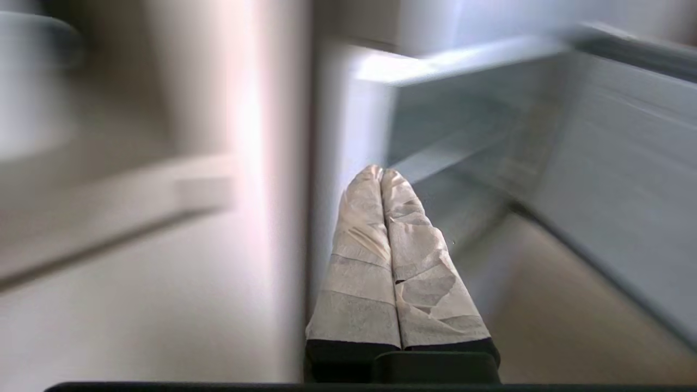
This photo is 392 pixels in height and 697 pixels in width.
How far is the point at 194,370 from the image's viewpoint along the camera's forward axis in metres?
0.311

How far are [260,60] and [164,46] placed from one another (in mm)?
60

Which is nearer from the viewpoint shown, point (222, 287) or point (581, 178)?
point (222, 287)

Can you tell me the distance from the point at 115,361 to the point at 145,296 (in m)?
0.053

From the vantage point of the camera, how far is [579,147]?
635mm

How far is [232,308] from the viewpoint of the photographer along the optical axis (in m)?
0.312

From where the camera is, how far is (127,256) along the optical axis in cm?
22.2

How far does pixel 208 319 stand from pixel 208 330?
0.040ft

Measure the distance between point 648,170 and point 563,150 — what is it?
12.9 cm

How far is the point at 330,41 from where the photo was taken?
25.0 centimetres

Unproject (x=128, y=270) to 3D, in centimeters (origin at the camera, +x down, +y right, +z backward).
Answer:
(4.8, -14.3, -22.7)

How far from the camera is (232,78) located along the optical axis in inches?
8.77

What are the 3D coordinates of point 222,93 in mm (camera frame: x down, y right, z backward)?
(-64, -80, -222)

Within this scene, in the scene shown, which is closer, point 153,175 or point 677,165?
point 153,175

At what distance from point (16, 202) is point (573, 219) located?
0.803m

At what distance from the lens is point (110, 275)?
21.9cm

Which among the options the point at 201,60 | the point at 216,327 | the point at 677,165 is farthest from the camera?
the point at 677,165

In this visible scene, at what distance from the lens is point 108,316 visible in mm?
229

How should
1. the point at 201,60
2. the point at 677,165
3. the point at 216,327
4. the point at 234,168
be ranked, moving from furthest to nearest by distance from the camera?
the point at 677,165
the point at 216,327
the point at 234,168
the point at 201,60

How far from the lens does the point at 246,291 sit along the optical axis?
0.315 metres

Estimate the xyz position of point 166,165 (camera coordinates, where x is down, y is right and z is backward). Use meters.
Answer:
(-0.018, -0.111, -0.213)

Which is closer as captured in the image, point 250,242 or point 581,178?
point 250,242

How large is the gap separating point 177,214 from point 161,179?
29 mm
